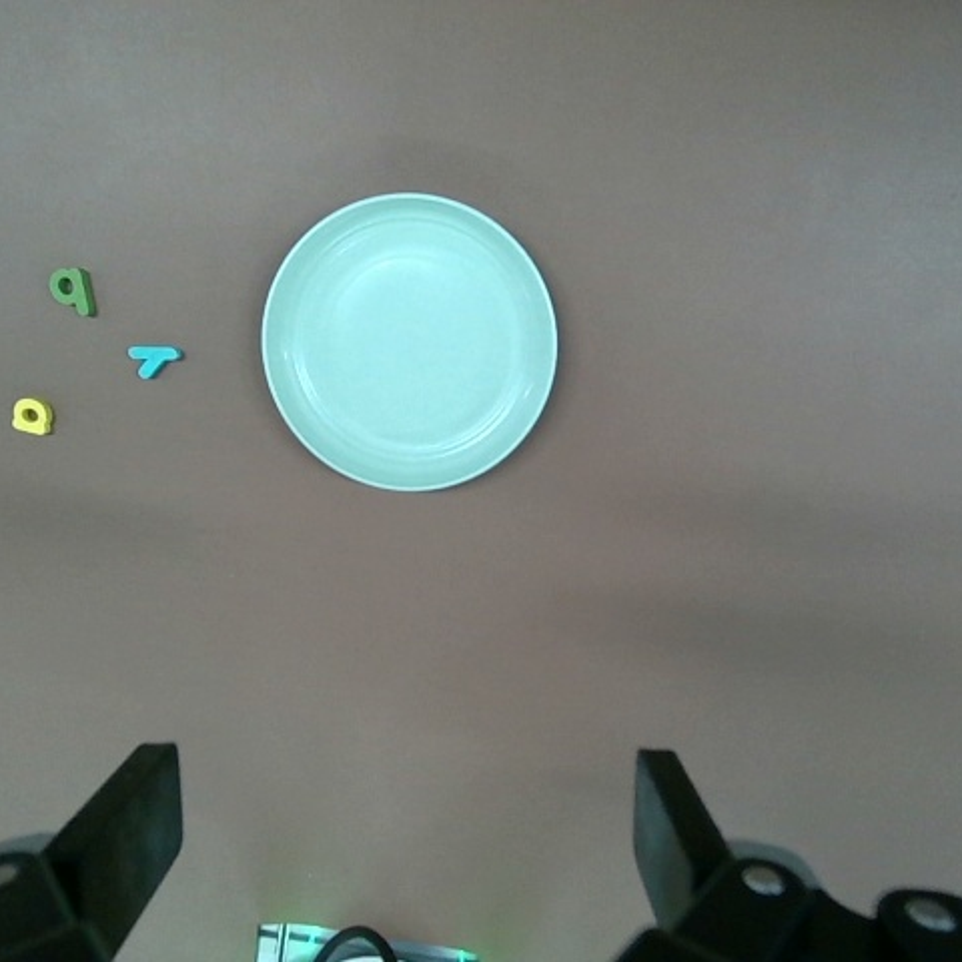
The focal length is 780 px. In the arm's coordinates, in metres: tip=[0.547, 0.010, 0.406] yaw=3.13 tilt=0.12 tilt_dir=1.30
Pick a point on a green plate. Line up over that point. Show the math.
Green plate: pixel (409, 339)
Spot straight below the gripper: (462, 436)
Error right in the picture ≈ -0.036 m
Error up in the picture ≈ 0.069 m
Picture right, in the arm's axes = (cos(yaw), sin(yaw)) = (cos(3.13), sin(3.13)) = (-1.000, 0.012)
Picture up, in the arm's axes = (-sin(yaw), cos(yaw)) = (-0.012, -1.000)
Move = error right × picture right + error up × picture up = -0.036 × (-1.000, 0.012) + 0.069 × (-0.012, -1.000) = (0.035, -0.069) m
New position = tip + move = (0.547, 0.010) + (0.035, -0.069) = (0.582, -0.059) m
Length of the move = √(0.035² + (-0.069)²) = 0.077 m
Lined up before moving (within 0.02 m)? 0.077 ≥ 0.02, so no
